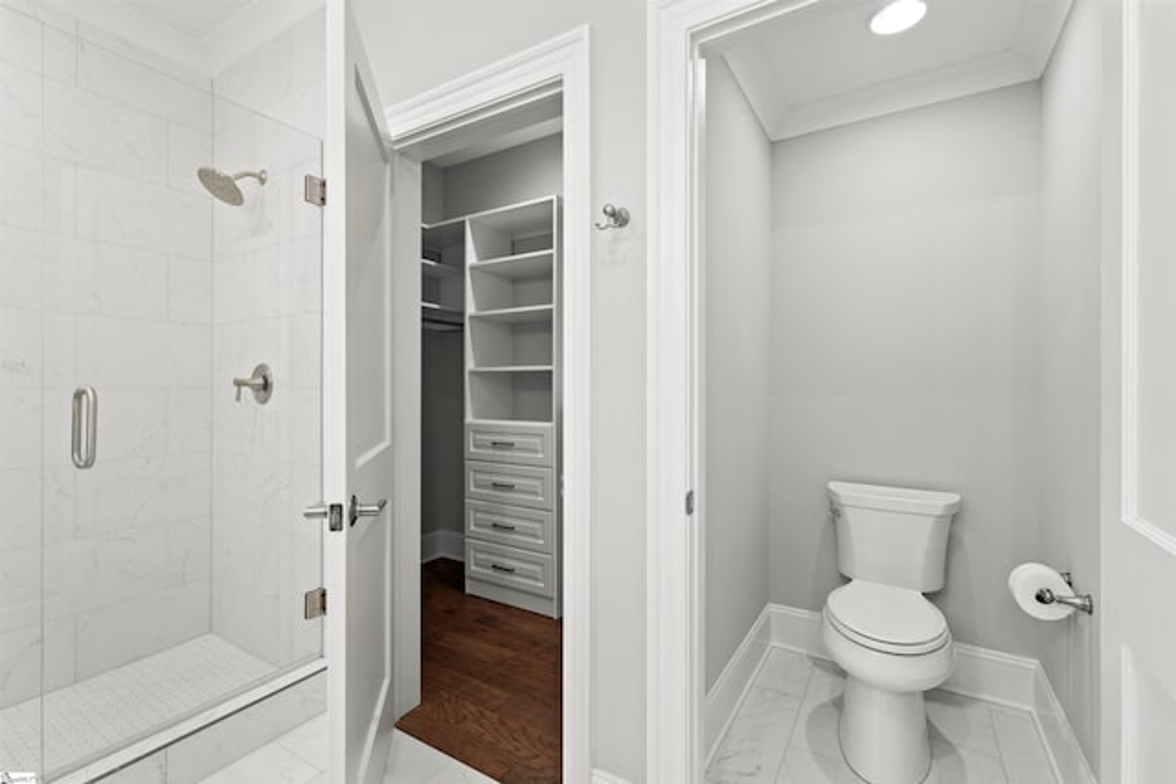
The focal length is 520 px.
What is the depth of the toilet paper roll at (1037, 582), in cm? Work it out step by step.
Edges: (1009, 591), (1073, 591)
Physical size ≈ 17.4 cm
Size in the image = 1073 - 1009 = 64 px
Depth = focal length * physical size / size in the image = 520 * 17.4 / 64 = 141.4 cm
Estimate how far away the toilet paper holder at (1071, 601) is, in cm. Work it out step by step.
Edges: (1035, 593), (1094, 607)
Physical size ≈ 15.4 cm
Size in the image = sqrt((1094 - 1035)^2 + (607 - 593)^2) = 61 px
Depth = focal length * physical size / size in the image = 520 * 15.4 / 61 = 131.3 cm
